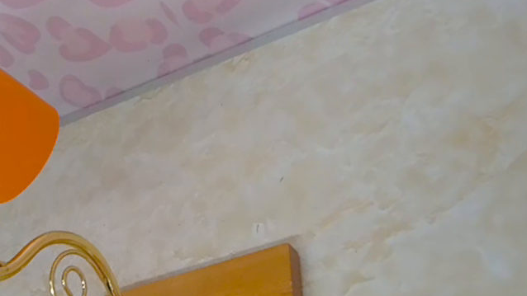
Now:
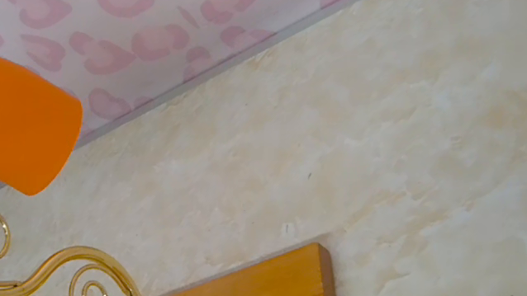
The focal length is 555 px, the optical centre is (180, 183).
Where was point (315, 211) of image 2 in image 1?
[285, 213]
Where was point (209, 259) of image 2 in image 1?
[178, 253]
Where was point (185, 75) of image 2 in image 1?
[160, 70]
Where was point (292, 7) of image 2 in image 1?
[271, 15]
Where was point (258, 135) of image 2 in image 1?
[233, 136]
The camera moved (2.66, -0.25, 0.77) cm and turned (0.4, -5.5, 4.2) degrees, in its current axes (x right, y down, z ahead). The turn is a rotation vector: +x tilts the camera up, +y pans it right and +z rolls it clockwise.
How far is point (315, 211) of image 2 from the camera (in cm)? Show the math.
Match in image 1: (285, 213)
Lens distortion: small
Without the rotation = (285, 213) rotated by (-0.4, 5.5, -4.2) degrees = (344, 208)
Shift in x = 344 − 315 = 29 px
Pixels from centre = 344 − 180 = 164 px
Depth = (focal length × move right − pixels from centre × move ahead) ÷ shift = (555 × 2.66 − 164 × 0.77) ÷ 29 = (1476.3 − 126.28) ÷ 29 = 1350.02 ÷ 29 = 46.6 cm
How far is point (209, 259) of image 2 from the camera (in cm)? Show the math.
Match in image 1: (178, 253)
Lens distortion: small
Without the rotation = (178, 253) rotated by (-0.4, 5.5, -4.2) degrees = (237, 255)
Shift in x = 237 − 209 = 28 px
Pixels from centre = 237 − 180 = 57 px
Depth = (focal length × move right − pixels from centre × move ahead) ÷ shift = (555 × 2.66 − 57 × 0.77) ÷ 28 = (1476.3 − 43.89) ÷ 28 = 1432.41 ÷ 28 = 51.2 cm
